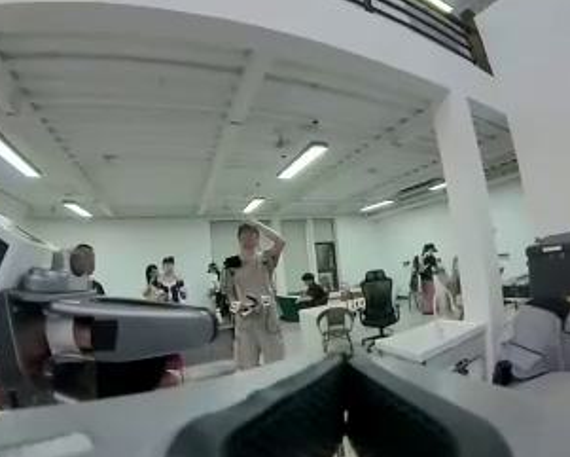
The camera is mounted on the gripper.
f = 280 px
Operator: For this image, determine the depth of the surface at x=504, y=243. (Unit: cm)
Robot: approx. 445.6 centimetres
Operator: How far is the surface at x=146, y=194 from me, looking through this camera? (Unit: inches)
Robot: approx. 192.3 inches
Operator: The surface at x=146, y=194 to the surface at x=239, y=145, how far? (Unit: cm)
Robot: approx. 241.4 centimetres
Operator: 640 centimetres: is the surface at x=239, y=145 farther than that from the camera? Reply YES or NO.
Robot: NO
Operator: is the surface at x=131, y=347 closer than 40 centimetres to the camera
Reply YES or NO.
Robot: YES
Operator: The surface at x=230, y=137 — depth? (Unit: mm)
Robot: approx. 2854 millimetres
